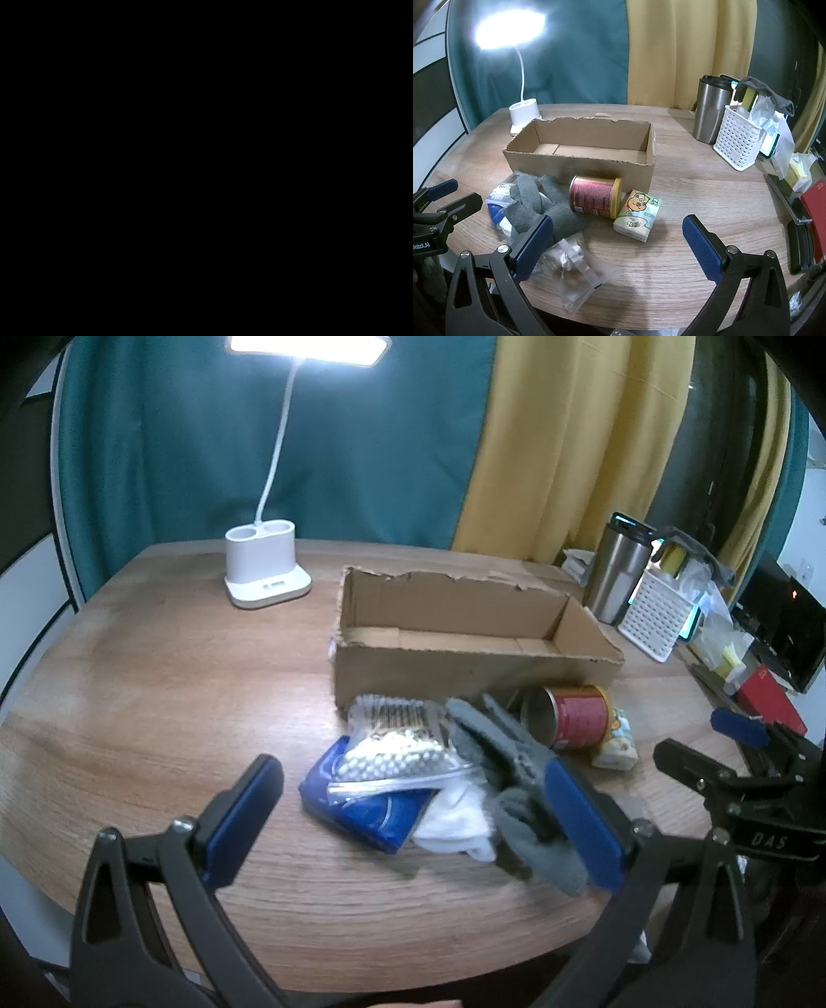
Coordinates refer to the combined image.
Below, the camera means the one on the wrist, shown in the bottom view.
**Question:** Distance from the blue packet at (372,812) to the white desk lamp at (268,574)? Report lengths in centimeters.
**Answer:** 31.8 cm

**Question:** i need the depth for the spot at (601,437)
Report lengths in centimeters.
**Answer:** 42.5 cm

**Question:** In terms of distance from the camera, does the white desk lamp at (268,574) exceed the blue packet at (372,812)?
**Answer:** yes

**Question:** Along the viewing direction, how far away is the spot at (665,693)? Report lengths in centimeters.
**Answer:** 33.9 cm

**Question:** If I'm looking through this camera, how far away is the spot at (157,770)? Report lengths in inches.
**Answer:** 6.6 in

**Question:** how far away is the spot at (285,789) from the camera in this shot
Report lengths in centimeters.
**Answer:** 18.8 cm

